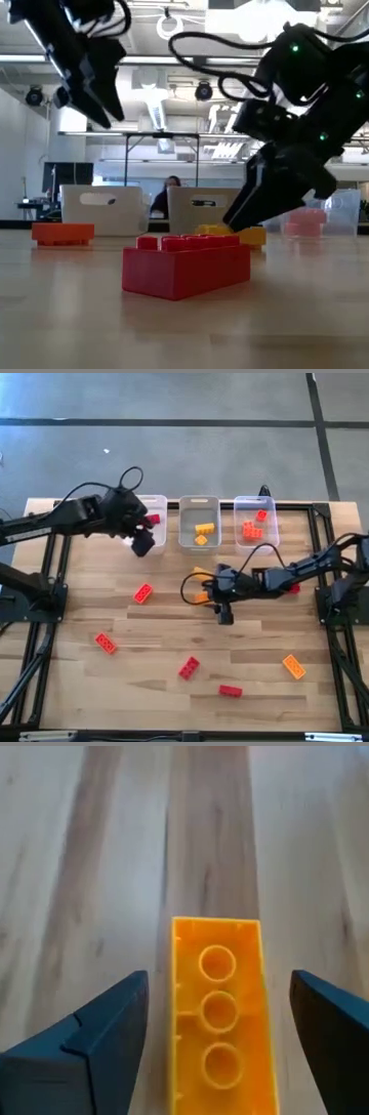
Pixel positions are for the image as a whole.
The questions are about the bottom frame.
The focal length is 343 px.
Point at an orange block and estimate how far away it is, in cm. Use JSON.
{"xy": [215, 989], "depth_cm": 11.4}
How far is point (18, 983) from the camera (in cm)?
12.5
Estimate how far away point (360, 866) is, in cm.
17.2
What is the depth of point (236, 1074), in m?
0.103
